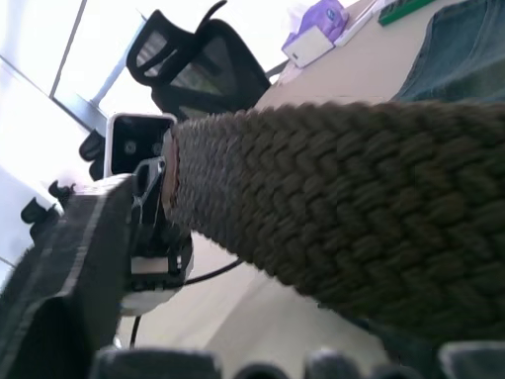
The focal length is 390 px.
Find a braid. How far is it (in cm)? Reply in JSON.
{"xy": [369, 183], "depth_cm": 6.6}
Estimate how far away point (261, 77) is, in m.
1.03
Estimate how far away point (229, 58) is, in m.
1.08
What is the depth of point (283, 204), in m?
0.08
